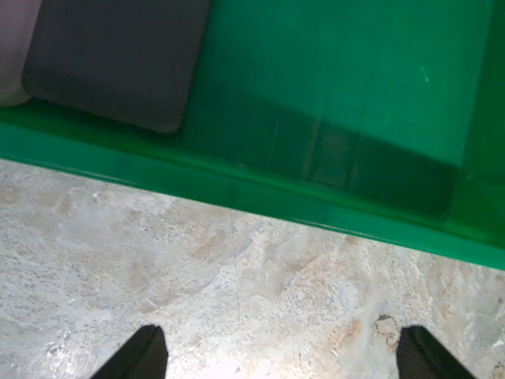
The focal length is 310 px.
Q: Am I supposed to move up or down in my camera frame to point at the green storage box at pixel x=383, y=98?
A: up
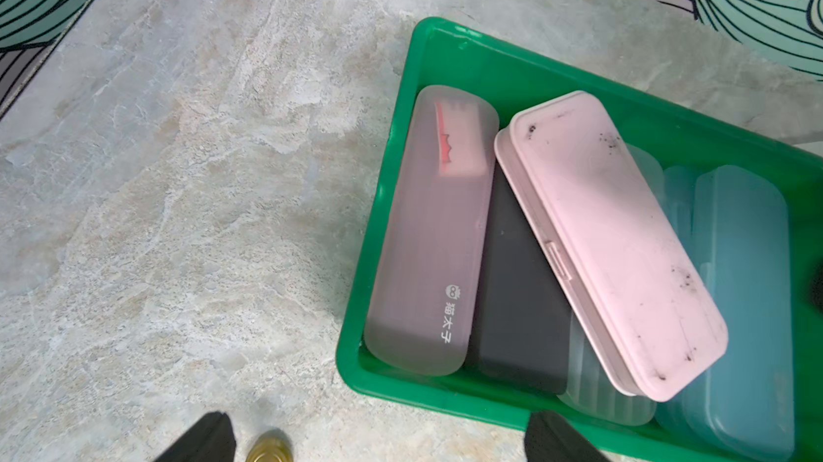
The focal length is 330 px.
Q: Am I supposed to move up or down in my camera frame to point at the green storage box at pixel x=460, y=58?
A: up
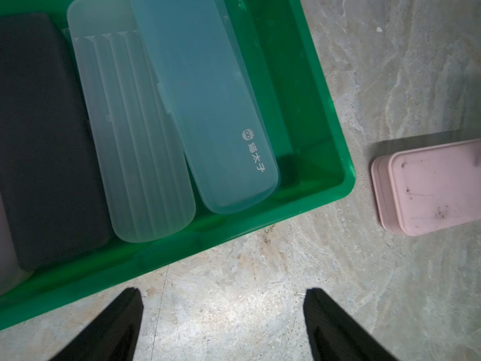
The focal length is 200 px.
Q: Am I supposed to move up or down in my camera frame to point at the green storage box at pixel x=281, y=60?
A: up
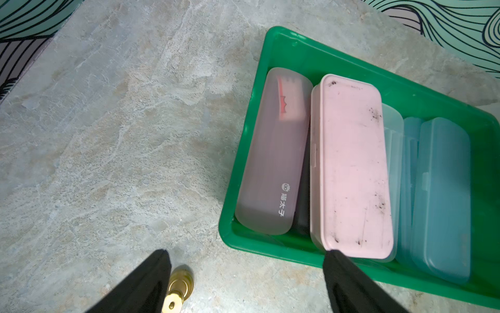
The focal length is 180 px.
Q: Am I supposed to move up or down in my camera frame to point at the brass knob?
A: down
